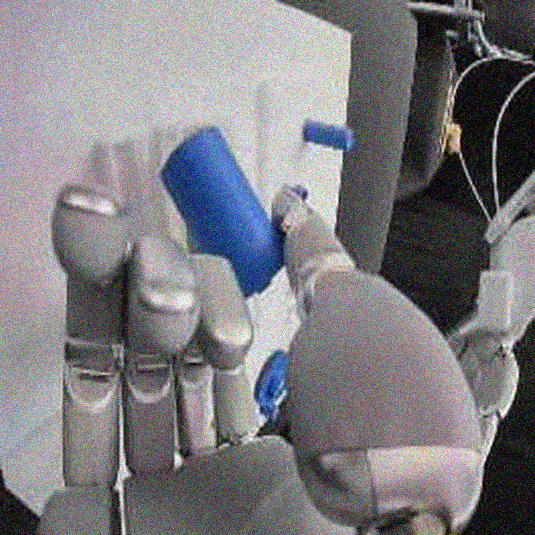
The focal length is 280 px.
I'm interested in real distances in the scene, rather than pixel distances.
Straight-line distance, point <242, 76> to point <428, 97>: 130.9 cm.
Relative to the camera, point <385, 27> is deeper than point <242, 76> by 17.3 cm.
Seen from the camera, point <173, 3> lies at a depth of 11.2 cm.
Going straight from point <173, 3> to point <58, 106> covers 7.2 cm.
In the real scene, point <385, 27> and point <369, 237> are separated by 32.5 cm, point to point.
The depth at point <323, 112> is 24.9 cm.
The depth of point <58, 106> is 8.8 cm.
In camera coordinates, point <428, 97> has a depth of 107.0 cm.
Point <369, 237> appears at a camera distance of 54.7 cm.
